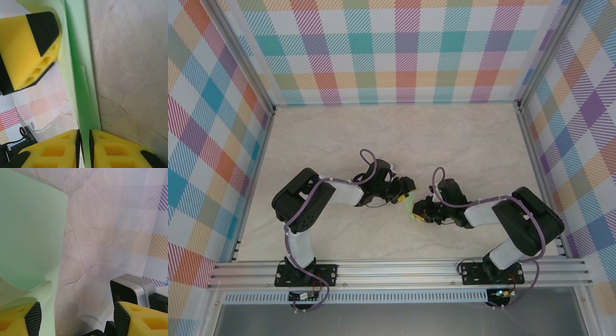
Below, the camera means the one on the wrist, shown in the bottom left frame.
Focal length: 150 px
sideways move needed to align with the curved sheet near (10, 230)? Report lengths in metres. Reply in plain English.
The arm's lateral step to align the jaws with the curved sheet near (10, 230) is 0.033 m to the left.
